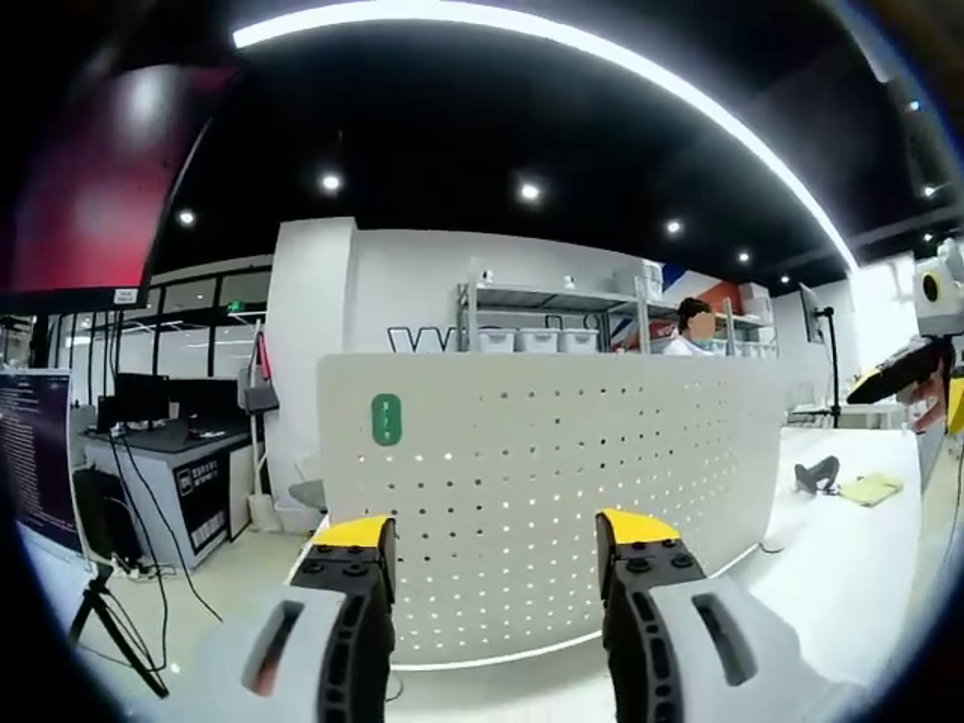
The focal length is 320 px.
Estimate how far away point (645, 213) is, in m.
2.833
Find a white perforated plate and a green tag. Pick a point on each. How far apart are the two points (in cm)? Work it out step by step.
White perforated plate: at (573, 467), depth ≈ 29.6 cm
Green tag: at (387, 419), depth ≈ 26.0 cm
Difference in the image plane ≈ 17.7 cm
Depth difference = 29.6 - 26.0 = 3.6 cm
Distance = sqrt(difference in the image plane^2 + depth difference^2) = sqrt(17.7^2 + 3.6^2) = 18.1 cm
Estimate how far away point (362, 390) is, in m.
0.256
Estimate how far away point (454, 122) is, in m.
1.847
